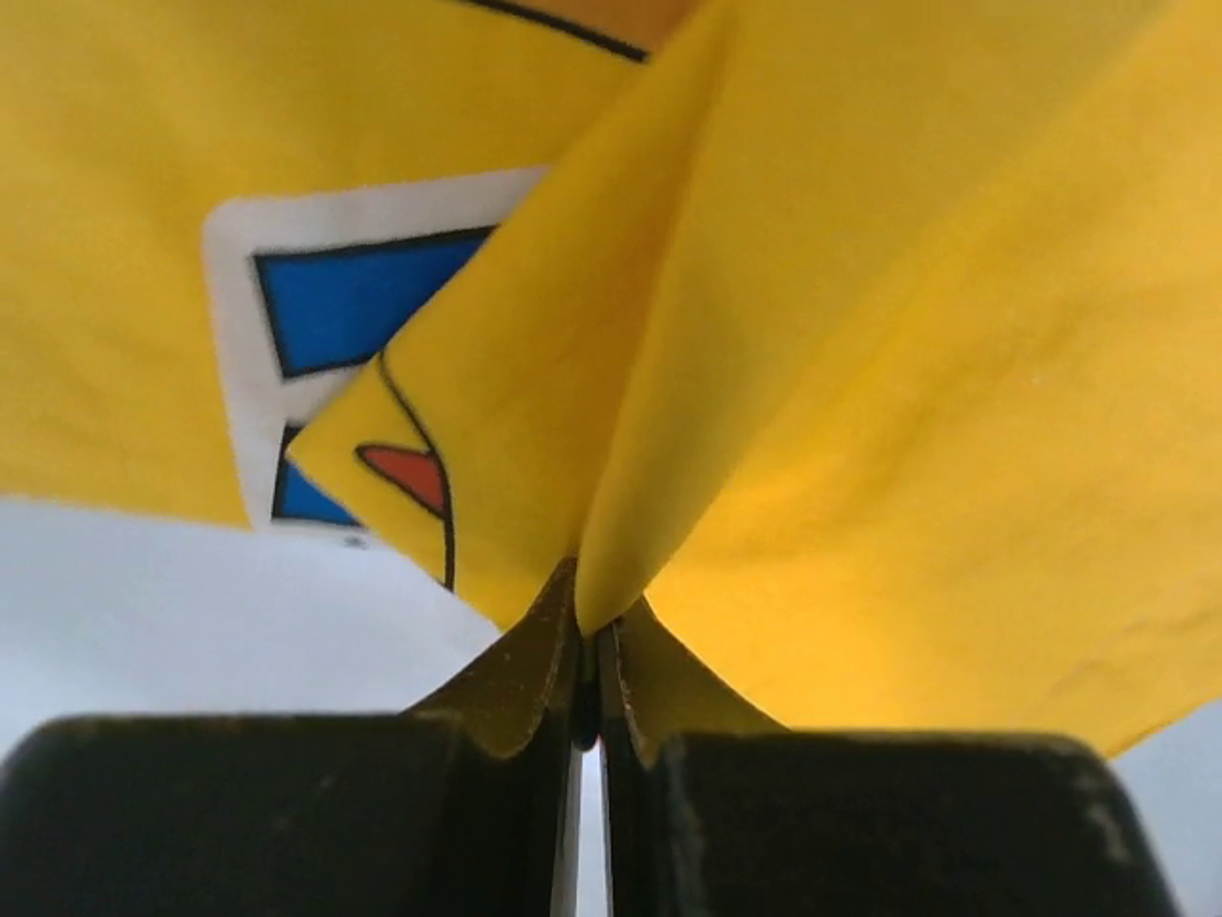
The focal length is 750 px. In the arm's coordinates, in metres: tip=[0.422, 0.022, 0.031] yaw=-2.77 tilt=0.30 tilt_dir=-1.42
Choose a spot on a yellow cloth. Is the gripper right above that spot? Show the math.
Yellow cloth: pixel (846, 335)
Where the gripper would land: (589, 531)
Error right in the image ≈ 0.044 m
Error up in the image ≈ 0.047 m
Image right, in the arm's axes = (cos(yaw), sin(yaw)) = (cos(-2.77), sin(-2.77)) = (-0.932, -0.363)
Image up, in the arm's axes = (-sin(yaw), cos(yaw)) = (0.363, -0.932)
Move = error right * image right + error up * image up = 0.044 * (-0.932, -0.363) + 0.047 * (0.363, -0.932) = (-0.024, -0.060) m
Goal = tip + move = (0.422, 0.022) + (-0.024, -0.060) = (0.398, -0.038) m
Length of the move = sqrt((-0.024)^2 + (-0.060)^2) = 0.065 m
Lined up (within 0.02 m)? 0.065 >= 0.02, so no
